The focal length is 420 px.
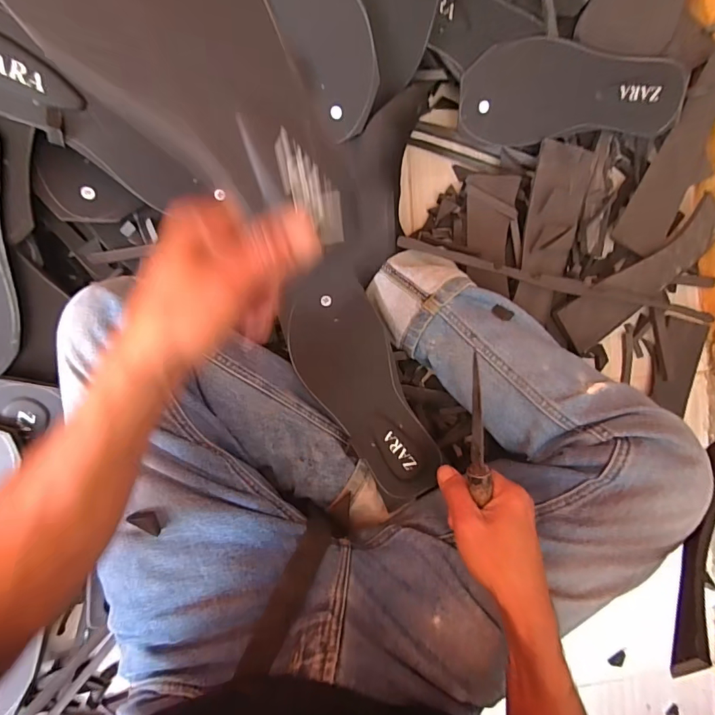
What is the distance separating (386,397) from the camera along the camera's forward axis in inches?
17.67

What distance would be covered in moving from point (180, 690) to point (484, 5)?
0.695m

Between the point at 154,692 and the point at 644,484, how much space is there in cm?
44.8

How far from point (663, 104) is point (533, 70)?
0.155 meters

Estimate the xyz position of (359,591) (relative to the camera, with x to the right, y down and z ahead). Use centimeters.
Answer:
(0.2, 20.7, 37.6)

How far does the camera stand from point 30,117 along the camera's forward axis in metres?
0.344

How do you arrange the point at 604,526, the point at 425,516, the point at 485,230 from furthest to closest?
the point at 485,230
the point at 425,516
the point at 604,526

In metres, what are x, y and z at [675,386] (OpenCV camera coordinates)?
(0.409, 0.037, 0.545)

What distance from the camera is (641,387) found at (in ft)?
1.825

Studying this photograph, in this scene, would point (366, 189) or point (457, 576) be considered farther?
point (366, 189)

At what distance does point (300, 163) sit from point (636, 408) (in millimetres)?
364

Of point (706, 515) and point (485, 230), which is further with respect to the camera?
point (485, 230)

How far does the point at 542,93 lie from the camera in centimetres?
47.2

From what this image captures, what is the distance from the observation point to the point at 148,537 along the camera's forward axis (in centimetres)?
35.4

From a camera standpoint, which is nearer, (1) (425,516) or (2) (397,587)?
(2) (397,587)

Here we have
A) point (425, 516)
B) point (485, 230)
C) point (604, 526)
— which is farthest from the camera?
point (485, 230)

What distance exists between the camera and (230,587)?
36.4 cm

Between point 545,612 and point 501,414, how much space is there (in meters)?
0.175

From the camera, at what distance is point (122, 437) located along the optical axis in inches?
9.30

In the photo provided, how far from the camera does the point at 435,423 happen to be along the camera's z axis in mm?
493

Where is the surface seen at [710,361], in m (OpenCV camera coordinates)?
(0.466, 0.006, 0.560)

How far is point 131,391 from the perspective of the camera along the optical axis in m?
0.227

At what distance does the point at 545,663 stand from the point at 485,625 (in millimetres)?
73
